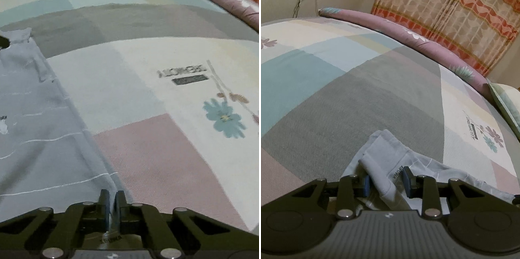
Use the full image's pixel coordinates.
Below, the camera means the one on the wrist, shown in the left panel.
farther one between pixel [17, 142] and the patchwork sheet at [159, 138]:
patchwork sheet at [159, 138]
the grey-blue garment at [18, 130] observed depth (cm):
17.3
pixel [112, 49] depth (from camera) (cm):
31.4
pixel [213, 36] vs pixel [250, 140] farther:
pixel [213, 36]
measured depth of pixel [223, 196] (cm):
18.6
